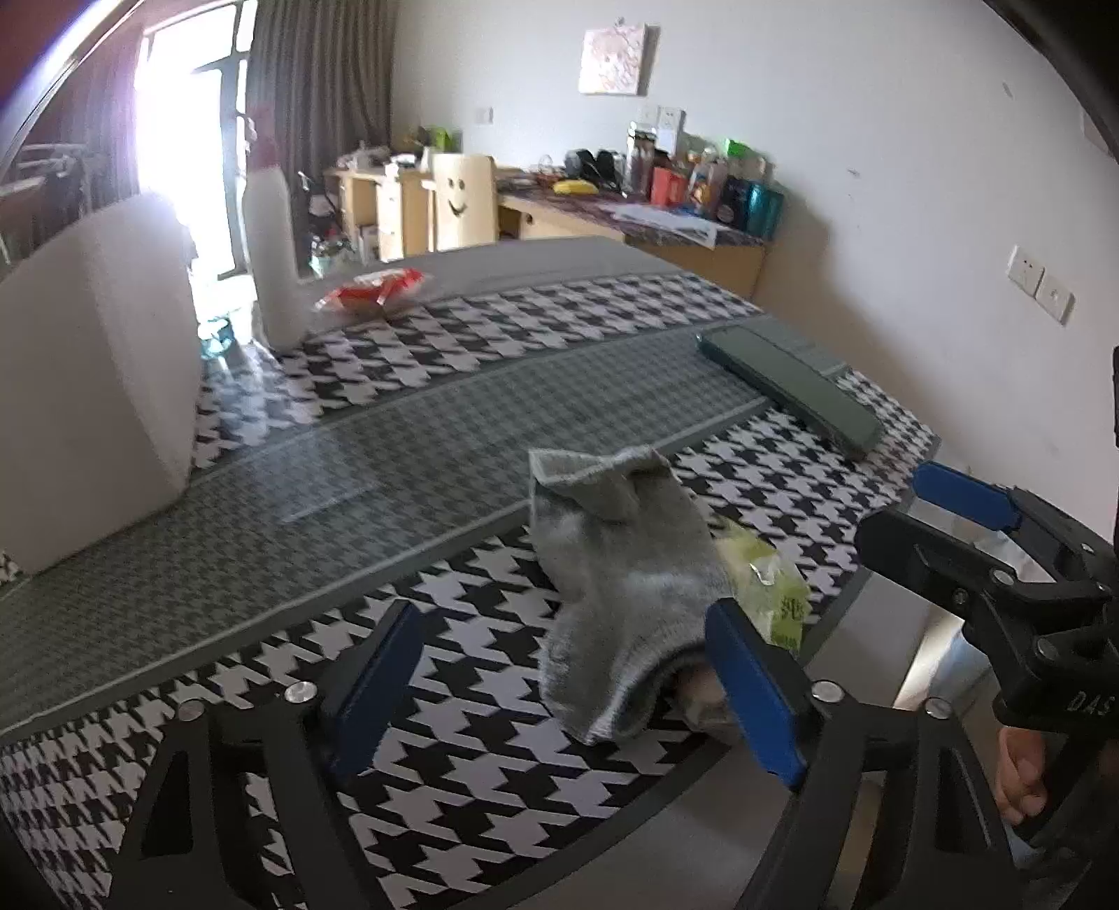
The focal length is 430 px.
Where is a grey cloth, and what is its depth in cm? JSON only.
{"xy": [623, 544], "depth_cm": 17.5}
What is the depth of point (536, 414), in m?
0.237
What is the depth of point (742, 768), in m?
0.117
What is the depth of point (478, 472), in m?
0.201
